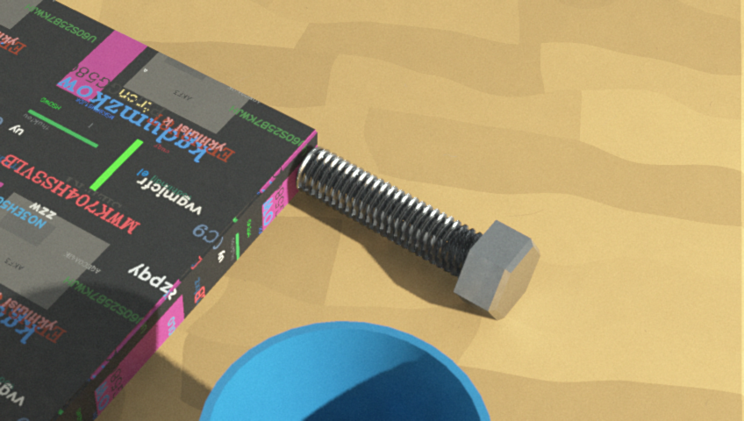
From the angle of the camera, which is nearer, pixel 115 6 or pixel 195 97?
pixel 195 97

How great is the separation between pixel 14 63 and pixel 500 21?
209 mm

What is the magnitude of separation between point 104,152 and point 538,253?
17.0 centimetres

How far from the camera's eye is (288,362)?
559 mm

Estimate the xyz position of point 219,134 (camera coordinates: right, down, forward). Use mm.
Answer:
(-59, -29, 693)

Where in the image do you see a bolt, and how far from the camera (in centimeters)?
[426, 231], 66.7 centimeters

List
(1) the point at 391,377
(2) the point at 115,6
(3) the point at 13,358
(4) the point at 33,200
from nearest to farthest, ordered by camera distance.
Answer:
(1) the point at 391,377, (3) the point at 13,358, (4) the point at 33,200, (2) the point at 115,6

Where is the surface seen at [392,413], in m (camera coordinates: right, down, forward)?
(0.007, 0.066, 0.576)

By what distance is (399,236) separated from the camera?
675mm

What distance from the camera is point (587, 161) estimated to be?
72.3 centimetres

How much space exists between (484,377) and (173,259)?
0.400 ft

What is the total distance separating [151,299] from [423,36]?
19.4 cm

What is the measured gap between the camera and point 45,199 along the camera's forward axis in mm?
669

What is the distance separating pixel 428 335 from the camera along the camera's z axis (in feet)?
2.178

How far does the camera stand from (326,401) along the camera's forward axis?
1.892 feet

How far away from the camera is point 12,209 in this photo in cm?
66.5

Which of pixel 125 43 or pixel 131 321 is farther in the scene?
pixel 125 43

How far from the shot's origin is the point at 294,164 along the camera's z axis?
0.691m
